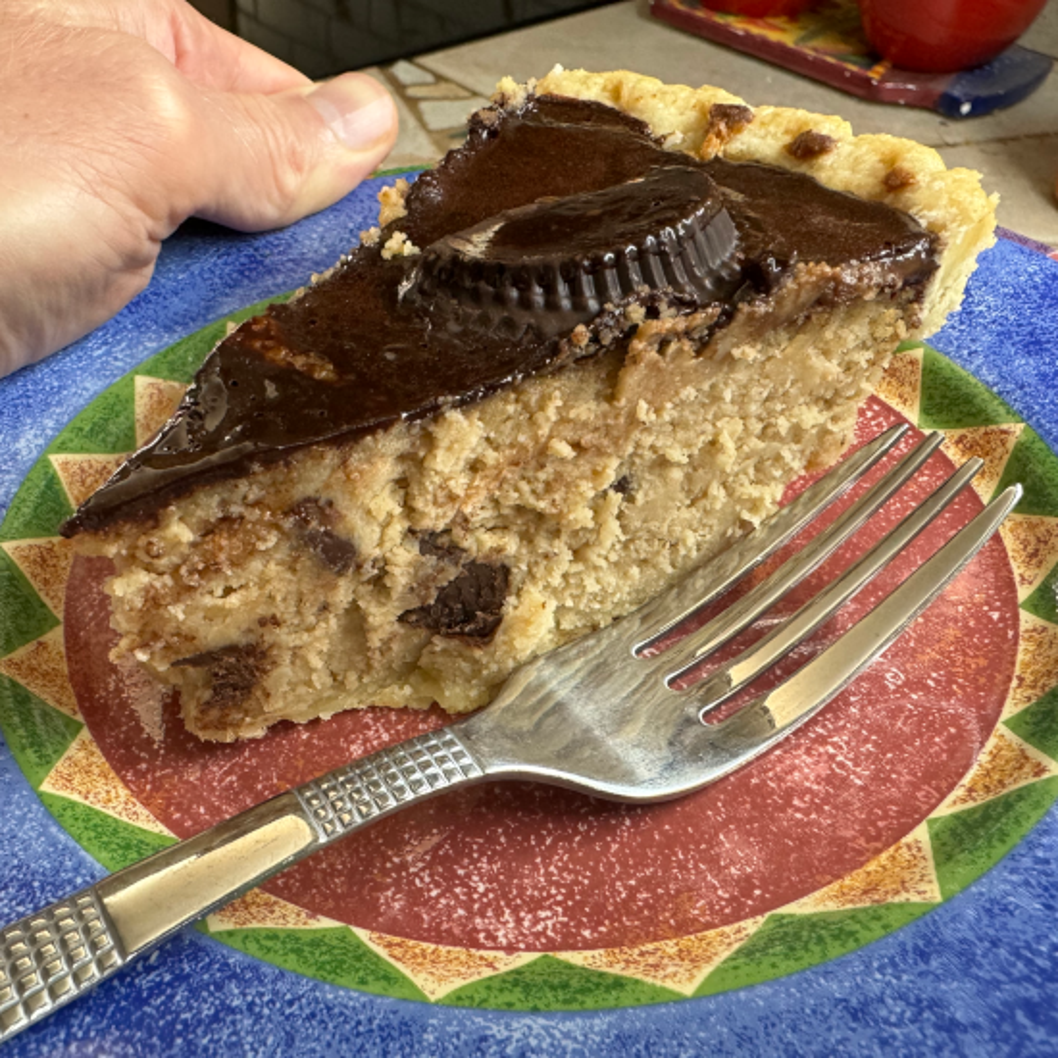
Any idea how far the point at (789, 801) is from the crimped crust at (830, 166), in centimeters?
8.5 cm
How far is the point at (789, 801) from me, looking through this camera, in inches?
7.4 in
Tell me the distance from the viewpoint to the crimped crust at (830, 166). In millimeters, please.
219 mm
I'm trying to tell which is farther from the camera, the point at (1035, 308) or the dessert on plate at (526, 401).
the point at (1035, 308)
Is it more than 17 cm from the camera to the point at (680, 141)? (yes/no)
yes
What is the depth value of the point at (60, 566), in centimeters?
20.7 cm
